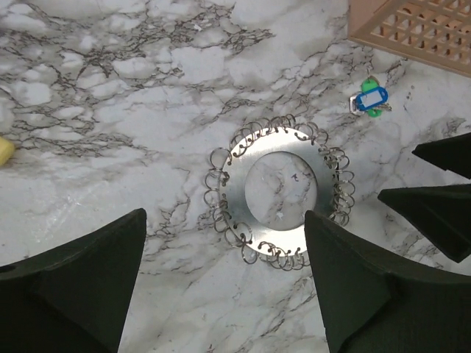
The orange rack at pixel [412, 26] is the target; the vertical direction the flat silver disc at pixel [237, 187] needs to travel in the image is up.
Since the flat silver disc at pixel [237, 187] won't move, the orange rack at pixel [412, 26] must go to the left in the image to meet it.
